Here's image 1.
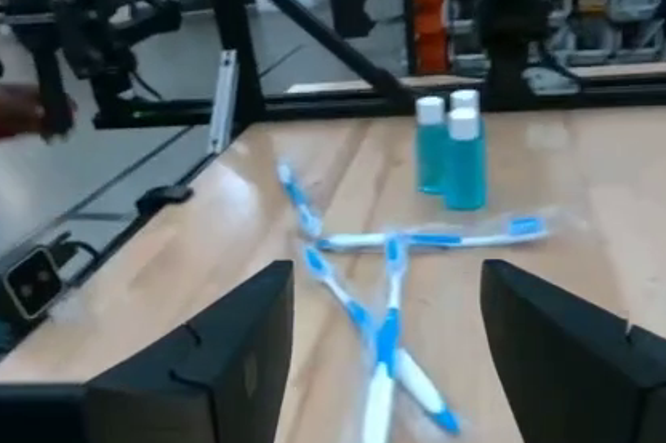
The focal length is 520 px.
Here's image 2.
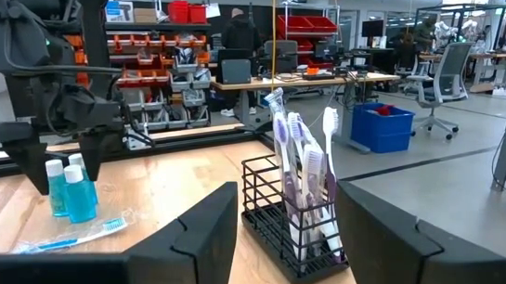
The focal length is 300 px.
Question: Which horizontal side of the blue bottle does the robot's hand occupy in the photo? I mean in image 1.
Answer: Left

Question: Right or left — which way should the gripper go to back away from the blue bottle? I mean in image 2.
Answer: Right

